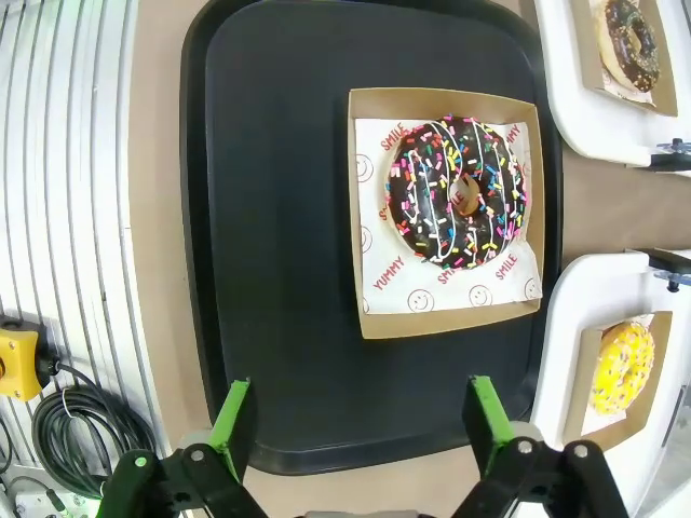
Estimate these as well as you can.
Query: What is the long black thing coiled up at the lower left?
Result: A cable
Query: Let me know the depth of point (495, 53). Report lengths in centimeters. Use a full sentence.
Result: Point (495, 53) lies at roughly 21 cm from the camera.
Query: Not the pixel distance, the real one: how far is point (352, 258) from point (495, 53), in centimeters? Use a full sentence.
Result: distance from point (352, 258) to point (495, 53) is roughly 16 cm
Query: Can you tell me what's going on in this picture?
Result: A gripper with green-edged fingers is positioned over a black tray holding a boxed, frosted treat, with two more boxed treats on white trays to the right.
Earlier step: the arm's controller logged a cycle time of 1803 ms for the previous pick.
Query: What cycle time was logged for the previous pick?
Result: The logged cycle time was 1803 ms.
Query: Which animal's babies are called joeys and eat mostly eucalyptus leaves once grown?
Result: The koala
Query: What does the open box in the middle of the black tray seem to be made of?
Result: Brown cardboard
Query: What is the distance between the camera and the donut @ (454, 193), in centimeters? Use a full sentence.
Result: From the lens, the donut @ (454, 193) is about 22 cm away.
